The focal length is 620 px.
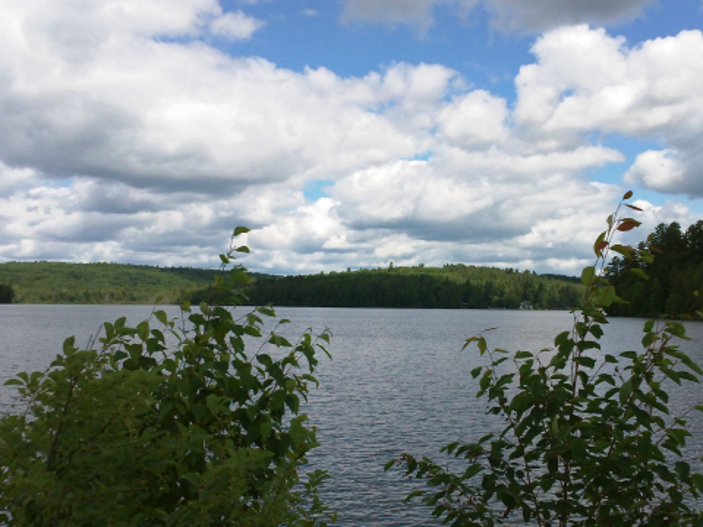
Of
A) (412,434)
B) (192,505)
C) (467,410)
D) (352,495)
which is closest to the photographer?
(192,505)

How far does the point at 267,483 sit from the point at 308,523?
2.63 ft

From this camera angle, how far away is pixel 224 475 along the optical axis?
10.2ft

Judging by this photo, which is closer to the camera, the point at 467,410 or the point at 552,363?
the point at 552,363

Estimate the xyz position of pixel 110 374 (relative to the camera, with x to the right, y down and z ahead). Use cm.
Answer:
(-132, 61, 344)

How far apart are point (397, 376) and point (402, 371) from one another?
3.73 meters

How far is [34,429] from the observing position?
326cm

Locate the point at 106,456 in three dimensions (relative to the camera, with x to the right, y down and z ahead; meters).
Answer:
(-1.26, 0.99, 3.23)

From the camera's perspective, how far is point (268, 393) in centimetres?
465

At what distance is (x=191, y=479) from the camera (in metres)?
3.13

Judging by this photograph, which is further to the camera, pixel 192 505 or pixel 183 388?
pixel 183 388

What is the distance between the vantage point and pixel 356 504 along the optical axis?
17.2 metres

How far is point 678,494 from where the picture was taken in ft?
15.5

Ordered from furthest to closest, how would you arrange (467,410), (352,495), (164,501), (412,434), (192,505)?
(467,410), (412,434), (352,495), (164,501), (192,505)

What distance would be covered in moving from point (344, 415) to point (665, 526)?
82.9ft

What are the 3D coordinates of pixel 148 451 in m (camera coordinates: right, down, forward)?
(-1.08, 1.01, 3.34)

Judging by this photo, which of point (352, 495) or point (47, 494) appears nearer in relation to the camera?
point (47, 494)

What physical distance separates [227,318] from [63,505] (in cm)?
188

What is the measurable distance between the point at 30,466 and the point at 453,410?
29.2m

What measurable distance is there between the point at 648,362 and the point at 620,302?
0.47m

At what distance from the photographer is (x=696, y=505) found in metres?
16.3

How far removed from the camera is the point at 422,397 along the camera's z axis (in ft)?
115

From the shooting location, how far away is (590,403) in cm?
475
